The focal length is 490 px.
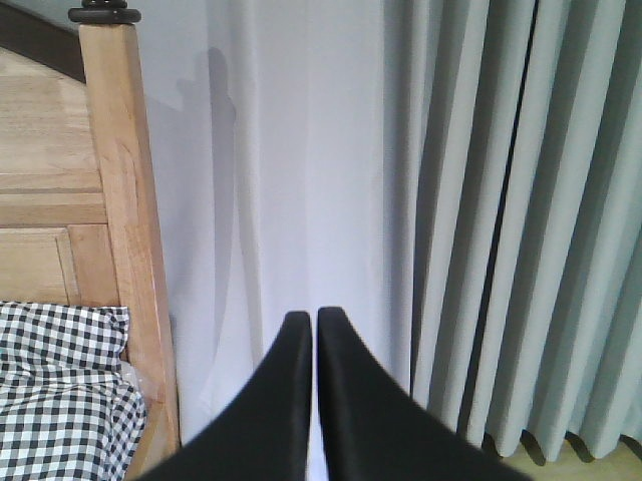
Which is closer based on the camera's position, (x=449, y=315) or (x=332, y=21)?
(x=332, y=21)

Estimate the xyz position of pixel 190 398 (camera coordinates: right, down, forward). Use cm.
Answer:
(-22.8, 34.5, 95.4)

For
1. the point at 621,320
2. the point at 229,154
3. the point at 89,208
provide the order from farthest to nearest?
the point at 621,320
the point at 229,154
the point at 89,208

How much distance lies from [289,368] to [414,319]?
1055mm

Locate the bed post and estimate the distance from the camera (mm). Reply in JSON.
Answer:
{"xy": [125, 221], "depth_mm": 775}

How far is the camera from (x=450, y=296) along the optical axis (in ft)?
3.663

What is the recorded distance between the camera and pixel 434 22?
2.937ft

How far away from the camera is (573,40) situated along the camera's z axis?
0.937 m

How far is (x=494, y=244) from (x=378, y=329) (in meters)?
0.311

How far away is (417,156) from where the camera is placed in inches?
36.95

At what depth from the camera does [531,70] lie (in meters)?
0.902

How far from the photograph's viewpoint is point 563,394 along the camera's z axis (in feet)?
3.860

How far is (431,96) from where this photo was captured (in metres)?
0.955

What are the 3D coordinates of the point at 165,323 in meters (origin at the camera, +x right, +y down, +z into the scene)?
(-0.252, 0.183, 0.869)

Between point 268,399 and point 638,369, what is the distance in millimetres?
1364

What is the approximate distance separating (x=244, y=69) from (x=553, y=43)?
0.547 m

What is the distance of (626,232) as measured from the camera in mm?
1064

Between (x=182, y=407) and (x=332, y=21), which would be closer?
(x=332, y=21)
